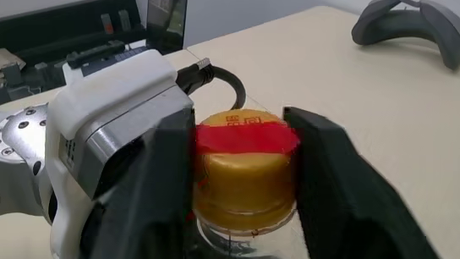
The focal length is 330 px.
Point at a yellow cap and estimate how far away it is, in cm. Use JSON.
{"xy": [243, 176], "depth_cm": 7.9}
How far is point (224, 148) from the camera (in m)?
0.08
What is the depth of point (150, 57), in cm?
12.1
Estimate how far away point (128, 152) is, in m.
0.10
